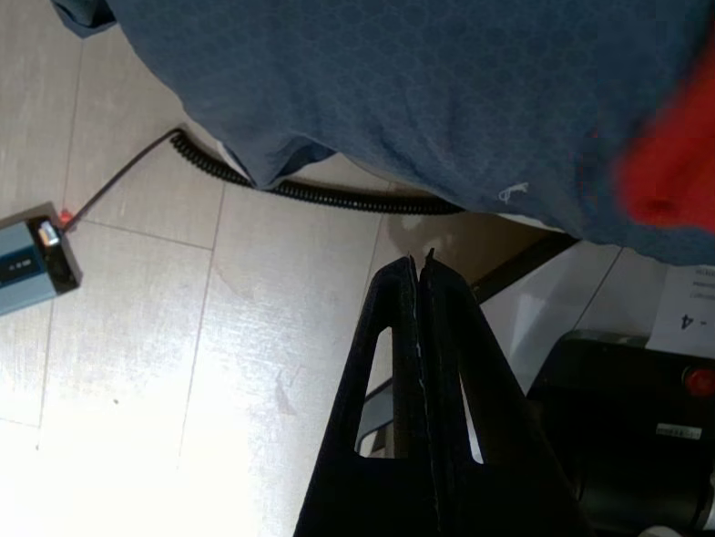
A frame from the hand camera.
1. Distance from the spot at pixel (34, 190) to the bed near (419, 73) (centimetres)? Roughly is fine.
Best guess: 70 cm.
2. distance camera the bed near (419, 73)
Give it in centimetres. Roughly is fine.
Maybe 21 cm.
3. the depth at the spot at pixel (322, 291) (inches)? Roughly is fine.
Close to 30 in.
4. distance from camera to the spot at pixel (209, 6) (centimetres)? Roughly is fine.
It's about 21 cm away.
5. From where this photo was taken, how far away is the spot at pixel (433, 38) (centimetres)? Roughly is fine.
Approximately 20 cm.
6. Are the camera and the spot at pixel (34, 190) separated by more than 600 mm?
yes
